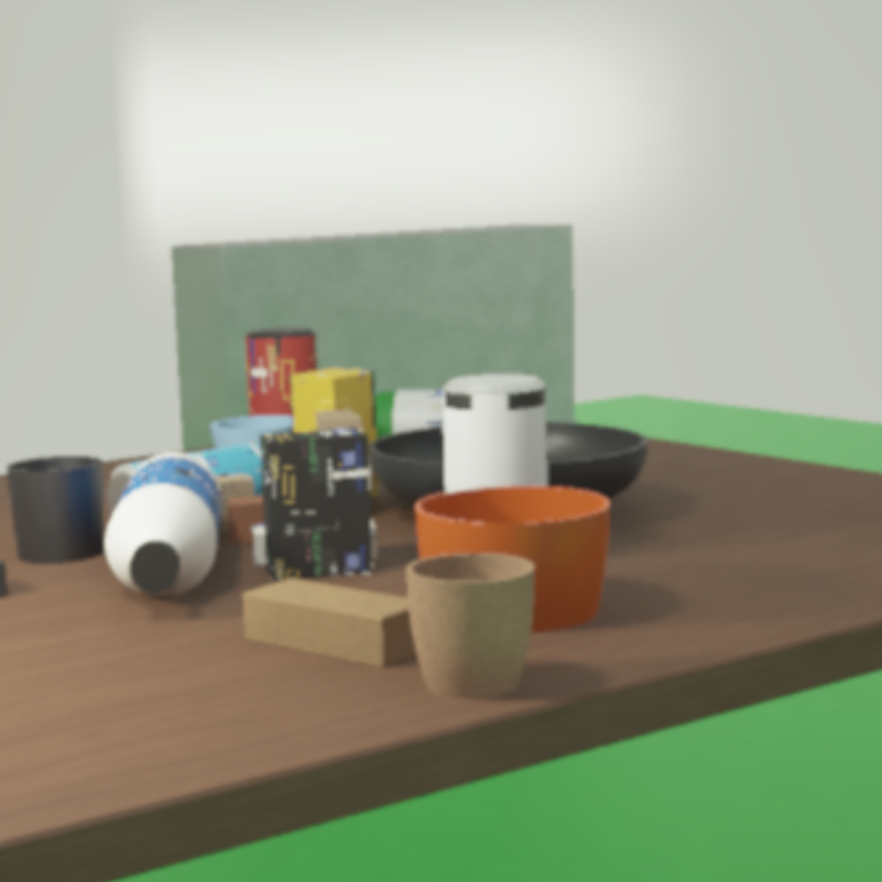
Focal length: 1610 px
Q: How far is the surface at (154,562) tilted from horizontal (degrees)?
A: 89 deg
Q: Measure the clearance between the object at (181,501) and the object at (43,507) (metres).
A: 0.016 m
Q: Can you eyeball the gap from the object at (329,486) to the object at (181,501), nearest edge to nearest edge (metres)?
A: 0.030 m
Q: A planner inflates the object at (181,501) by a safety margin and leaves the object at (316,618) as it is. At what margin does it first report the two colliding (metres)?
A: 0.057 m
